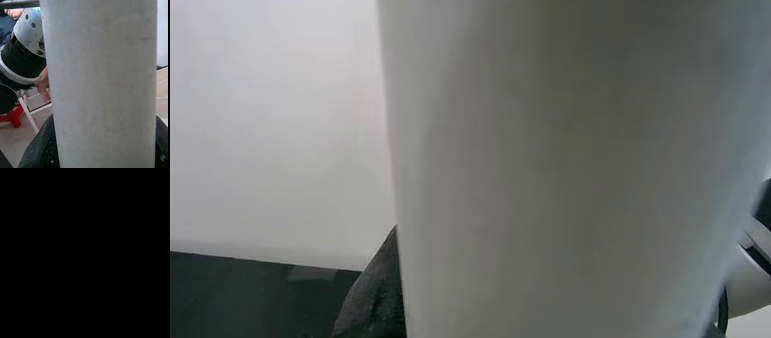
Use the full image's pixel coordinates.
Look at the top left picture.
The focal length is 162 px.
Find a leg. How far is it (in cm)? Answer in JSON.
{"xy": [105, 90], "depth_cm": 5.5}
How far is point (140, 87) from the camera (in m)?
0.057
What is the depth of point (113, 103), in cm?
5.6
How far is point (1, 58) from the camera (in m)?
0.221
